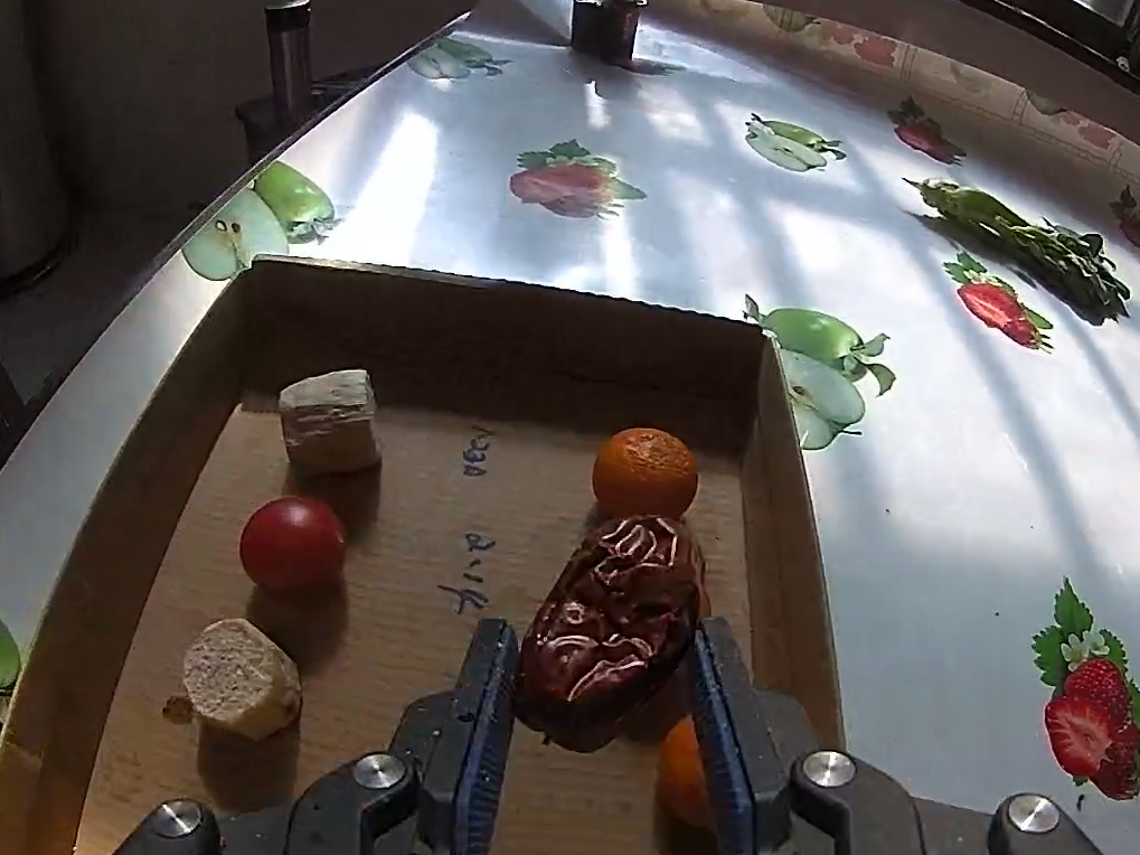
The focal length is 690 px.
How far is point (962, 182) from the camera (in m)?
0.479
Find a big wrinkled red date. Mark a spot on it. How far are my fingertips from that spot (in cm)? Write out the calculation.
Where the fingertips would meet: at (602, 637), depth ≈ 13.1 cm
Big wrinkled red date: at (609, 635), depth ≈ 11.6 cm
Forward = object depth − fingertip depth = 11.6 − 13.1 = -1.5 cm
Right of the fingertips ≈ 0.1 cm
Down from the fingertips ≈ -0.4 cm
Distance = √(forward² + right² + down²) = √((-1.5)² + 0.1² + (-0.4)²) = 1.6 cm
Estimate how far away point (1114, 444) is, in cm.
30.1
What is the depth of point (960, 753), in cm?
18.9
